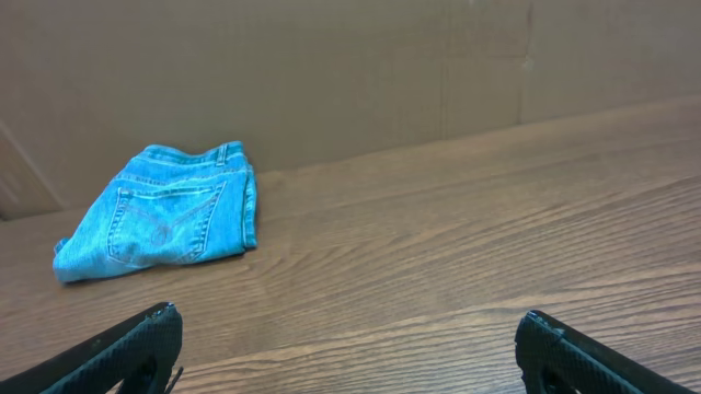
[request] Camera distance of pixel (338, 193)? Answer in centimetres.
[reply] 51.7 centimetres
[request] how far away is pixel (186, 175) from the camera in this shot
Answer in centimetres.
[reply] 51.6 centimetres
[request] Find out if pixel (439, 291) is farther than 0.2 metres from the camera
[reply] yes
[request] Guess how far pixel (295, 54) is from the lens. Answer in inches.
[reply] 20.7 inches
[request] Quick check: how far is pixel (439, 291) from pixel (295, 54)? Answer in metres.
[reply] 0.396 metres
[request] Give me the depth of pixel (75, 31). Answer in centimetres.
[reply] 47.3 centimetres
